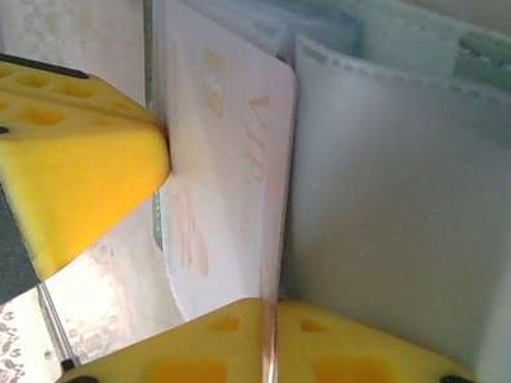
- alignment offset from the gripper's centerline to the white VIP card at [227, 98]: left by 0.8 cm / up by 4.0 cm
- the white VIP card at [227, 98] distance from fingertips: 4.3 cm
